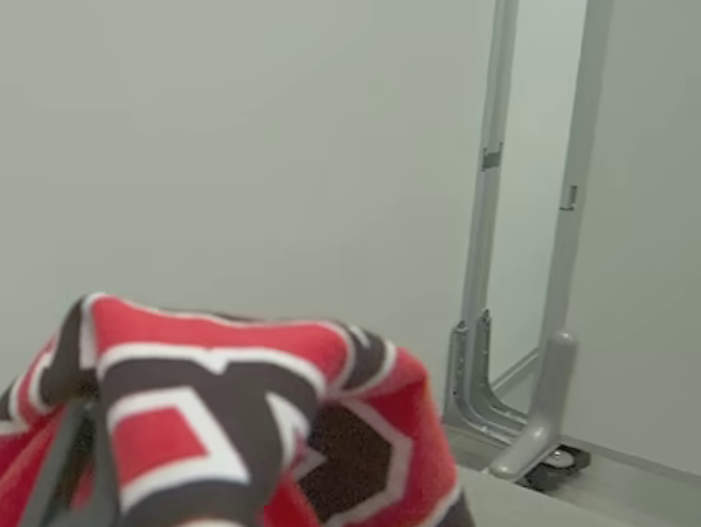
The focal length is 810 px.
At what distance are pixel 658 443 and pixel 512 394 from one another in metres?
0.355

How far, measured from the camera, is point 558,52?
1210 mm

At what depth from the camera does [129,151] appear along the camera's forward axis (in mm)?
718

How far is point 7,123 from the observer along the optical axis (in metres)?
0.613

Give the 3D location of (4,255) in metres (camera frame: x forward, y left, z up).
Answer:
(0.640, 0.282, 0.007)

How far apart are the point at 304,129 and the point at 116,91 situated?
0.257m

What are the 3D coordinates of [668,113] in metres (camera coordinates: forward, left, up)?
(0.893, -0.304, 0.146)

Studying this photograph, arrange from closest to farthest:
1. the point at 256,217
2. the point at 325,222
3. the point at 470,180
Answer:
1. the point at 256,217
2. the point at 325,222
3. the point at 470,180

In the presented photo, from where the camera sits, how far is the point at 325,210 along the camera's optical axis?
3.166 ft

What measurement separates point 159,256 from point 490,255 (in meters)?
0.600

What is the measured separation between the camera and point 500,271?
127.9 centimetres

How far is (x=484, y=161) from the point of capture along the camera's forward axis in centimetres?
119.9

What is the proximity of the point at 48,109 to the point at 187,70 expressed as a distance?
0.154 meters

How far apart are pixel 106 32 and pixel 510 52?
0.640 m

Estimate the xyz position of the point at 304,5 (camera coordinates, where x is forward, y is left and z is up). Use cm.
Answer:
(85.7, 4.7, 26.2)

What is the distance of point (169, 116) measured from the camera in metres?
0.749

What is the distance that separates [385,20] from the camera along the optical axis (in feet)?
3.186

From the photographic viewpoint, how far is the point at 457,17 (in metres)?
1.087

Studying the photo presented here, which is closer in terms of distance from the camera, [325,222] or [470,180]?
[325,222]

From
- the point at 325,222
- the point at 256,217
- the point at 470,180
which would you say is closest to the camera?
the point at 256,217

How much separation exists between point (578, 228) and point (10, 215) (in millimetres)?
616
